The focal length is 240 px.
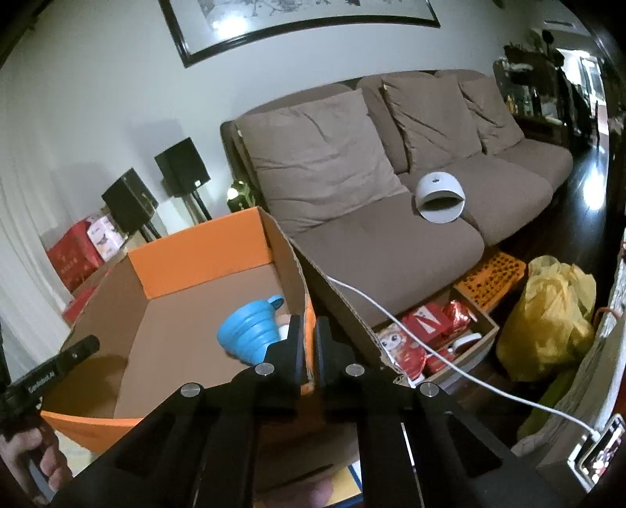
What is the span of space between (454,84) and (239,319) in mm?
1456

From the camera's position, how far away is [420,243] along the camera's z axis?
612mm

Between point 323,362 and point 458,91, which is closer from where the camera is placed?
point 323,362

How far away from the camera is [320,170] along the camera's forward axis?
2.718 ft

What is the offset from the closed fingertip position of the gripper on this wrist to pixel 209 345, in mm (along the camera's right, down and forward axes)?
(-109, 60, 112)

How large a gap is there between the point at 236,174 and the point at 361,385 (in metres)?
1.169

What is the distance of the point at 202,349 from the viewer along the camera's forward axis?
0.237m

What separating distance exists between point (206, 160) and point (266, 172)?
418 mm

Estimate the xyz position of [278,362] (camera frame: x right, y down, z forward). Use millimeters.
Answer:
(-10, 36, 78)

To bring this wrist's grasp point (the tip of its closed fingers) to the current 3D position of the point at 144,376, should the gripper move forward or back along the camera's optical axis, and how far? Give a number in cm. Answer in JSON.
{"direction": "forward", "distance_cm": 7.4}

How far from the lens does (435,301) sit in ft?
2.261

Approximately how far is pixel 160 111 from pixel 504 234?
150.9 centimetres

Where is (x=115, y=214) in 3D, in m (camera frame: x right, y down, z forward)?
(-0.759, -0.177, 0.723)

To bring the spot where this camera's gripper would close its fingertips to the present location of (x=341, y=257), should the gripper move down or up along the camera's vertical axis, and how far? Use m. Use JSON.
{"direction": "up", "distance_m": 0.041}

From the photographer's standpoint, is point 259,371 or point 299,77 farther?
point 299,77

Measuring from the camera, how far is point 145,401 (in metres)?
0.173

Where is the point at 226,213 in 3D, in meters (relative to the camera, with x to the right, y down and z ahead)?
(-0.414, -0.235, 1.179)

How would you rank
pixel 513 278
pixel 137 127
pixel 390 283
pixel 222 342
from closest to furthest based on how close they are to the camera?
pixel 222 342 < pixel 390 283 < pixel 513 278 < pixel 137 127

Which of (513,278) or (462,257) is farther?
(513,278)

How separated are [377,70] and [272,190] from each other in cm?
98.2

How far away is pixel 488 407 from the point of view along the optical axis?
0.486 metres

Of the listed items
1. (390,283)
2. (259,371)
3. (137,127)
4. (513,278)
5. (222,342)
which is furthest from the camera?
(137,127)

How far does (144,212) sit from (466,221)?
1.141 m

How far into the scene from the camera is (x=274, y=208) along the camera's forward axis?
0.852 m

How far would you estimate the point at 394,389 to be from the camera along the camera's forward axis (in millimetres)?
64

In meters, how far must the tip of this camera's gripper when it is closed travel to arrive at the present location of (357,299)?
0.457

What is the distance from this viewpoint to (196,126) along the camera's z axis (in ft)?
3.063
